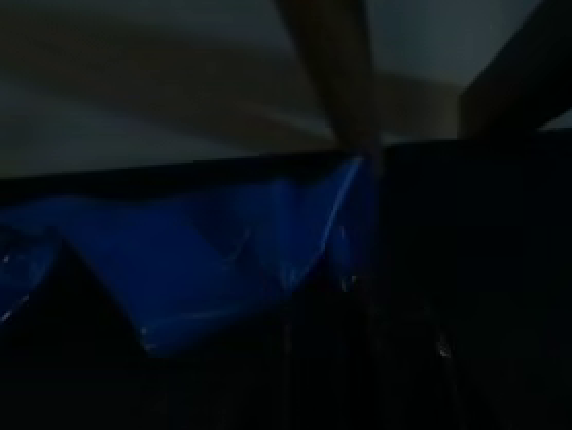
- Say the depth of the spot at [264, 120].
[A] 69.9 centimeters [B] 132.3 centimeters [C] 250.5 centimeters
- [A] 69.9 centimeters
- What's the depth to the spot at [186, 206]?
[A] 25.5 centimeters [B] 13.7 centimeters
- [B] 13.7 centimeters
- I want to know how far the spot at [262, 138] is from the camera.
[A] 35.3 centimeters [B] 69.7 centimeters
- [B] 69.7 centimeters
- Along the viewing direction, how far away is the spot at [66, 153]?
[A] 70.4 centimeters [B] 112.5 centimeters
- [A] 70.4 centimeters
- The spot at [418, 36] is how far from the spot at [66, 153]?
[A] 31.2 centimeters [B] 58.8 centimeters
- [A] 31.2 centimeters
